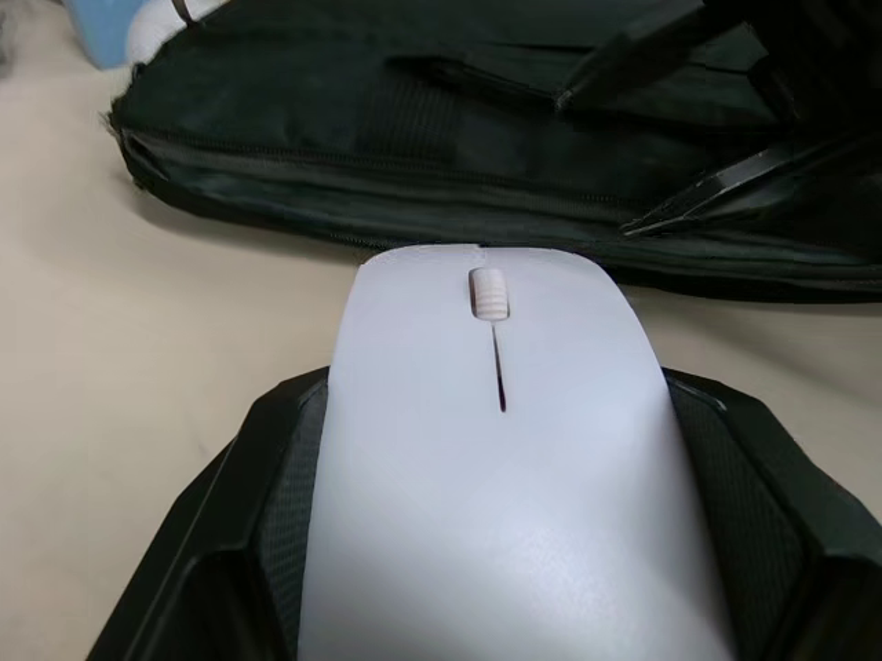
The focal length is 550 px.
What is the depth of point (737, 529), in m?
0.065
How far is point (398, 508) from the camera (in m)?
0.069
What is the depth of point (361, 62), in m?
0.221
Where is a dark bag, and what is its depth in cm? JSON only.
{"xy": [378, 123], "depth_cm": 20.5}
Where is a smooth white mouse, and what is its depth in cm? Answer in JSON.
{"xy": [485, 529], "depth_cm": 6.7}
